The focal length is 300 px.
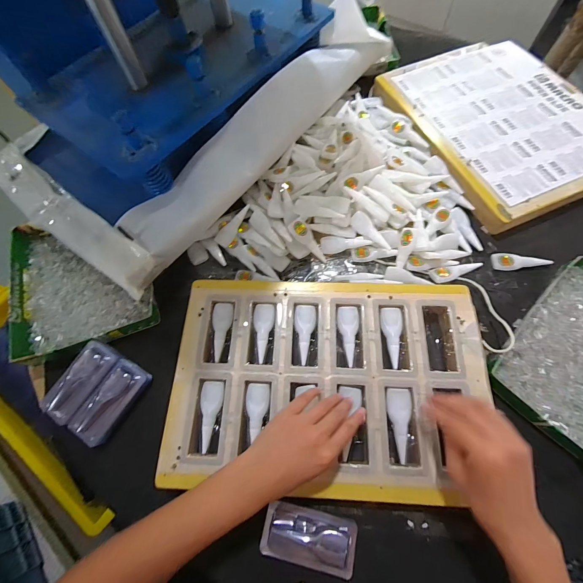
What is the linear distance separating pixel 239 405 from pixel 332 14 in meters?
0.69

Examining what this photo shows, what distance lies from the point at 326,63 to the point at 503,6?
6.398 ft

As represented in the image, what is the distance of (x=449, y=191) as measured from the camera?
0.53m

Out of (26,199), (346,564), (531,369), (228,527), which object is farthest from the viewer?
(26,199)

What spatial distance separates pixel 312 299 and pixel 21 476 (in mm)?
698

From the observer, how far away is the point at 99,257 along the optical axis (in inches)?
17.39

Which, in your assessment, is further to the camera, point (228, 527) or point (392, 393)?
point (392, 393)

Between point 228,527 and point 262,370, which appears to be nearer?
point 228,527

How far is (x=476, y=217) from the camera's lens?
524 mm

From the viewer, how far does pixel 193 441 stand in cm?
37.9

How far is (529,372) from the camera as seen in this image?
408 millimetres

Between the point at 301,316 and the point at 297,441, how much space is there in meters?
0.18

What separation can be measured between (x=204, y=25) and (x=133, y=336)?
24.22 inches

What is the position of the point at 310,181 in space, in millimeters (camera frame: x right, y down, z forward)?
(33, -192, 518)

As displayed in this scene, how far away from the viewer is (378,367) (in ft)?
1.32

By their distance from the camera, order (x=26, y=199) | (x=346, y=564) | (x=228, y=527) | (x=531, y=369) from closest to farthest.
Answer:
(x=228, y=527), (x=346, y=564), (x=531, y=369), (x=26, y=199)

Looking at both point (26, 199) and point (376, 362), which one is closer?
point (376, 362)

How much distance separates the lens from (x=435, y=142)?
21.96 inches

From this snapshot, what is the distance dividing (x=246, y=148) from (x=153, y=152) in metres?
0.15

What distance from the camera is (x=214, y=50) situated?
1.726ft

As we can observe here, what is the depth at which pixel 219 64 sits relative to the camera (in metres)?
0.52

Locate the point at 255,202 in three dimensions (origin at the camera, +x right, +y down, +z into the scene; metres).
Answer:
(-0.065, -0.164, 0.546)

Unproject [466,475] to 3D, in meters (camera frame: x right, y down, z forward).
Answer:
(0.168, 0.177, 0.286)
